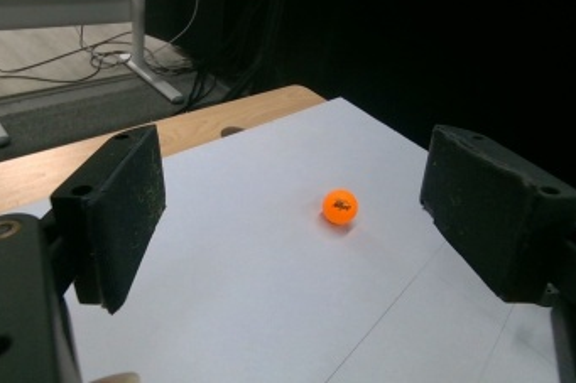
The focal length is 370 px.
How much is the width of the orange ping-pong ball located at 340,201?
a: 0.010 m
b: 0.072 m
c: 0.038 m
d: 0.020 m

c: 0.038 m

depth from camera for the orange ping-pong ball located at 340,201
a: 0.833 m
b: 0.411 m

b: 0.411 m

